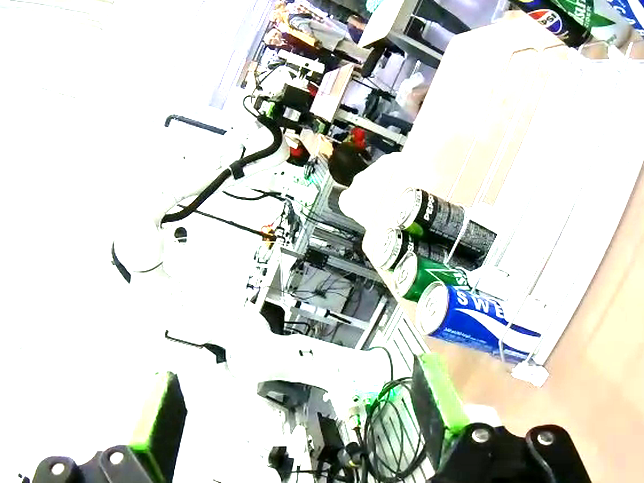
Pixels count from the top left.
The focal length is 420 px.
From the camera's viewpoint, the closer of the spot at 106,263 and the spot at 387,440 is the spot at 387,440.
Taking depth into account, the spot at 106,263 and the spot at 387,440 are 3.97 m apart.
